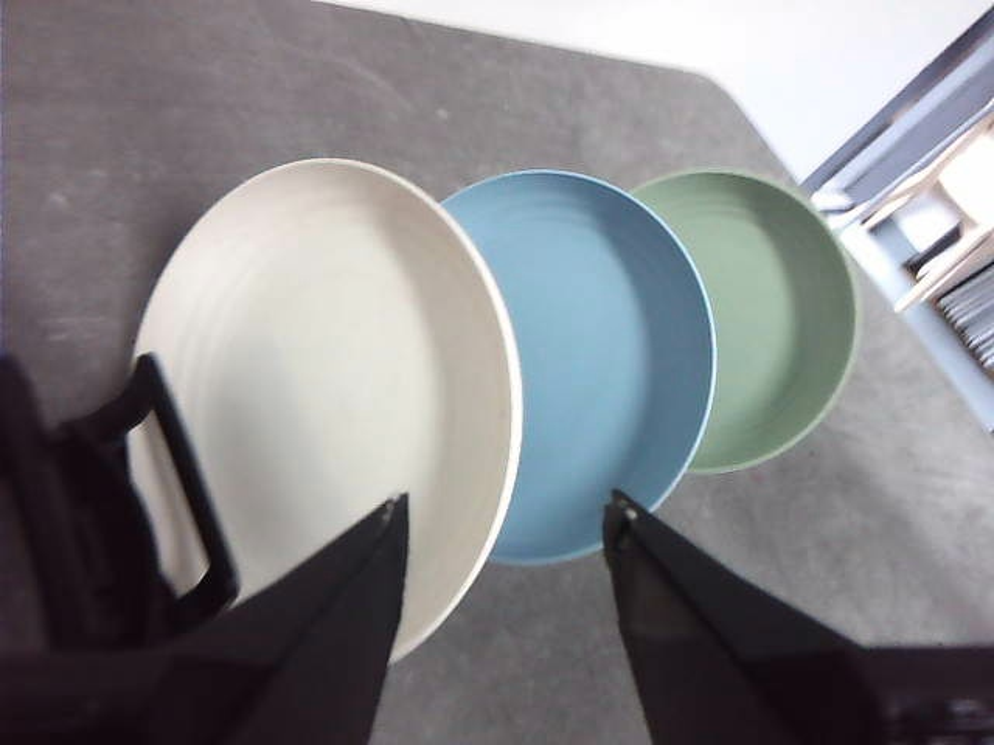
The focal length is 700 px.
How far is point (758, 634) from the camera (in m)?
0.082
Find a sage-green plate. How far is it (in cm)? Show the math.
Pixel: (764, 252)
Endpoints: (730, 173), (786, 448)
Span in the image = √((786 − 730)² + (448 − 173)²) = 281 px
True span ≈ 18.7 cm
Distance = focal length × true span / span in the image = 700 × 18.7 / 281 = 46.6 cm
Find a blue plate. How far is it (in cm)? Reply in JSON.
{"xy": [606, 298], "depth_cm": 37.4}
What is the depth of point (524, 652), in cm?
39.2
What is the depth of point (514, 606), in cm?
40.5
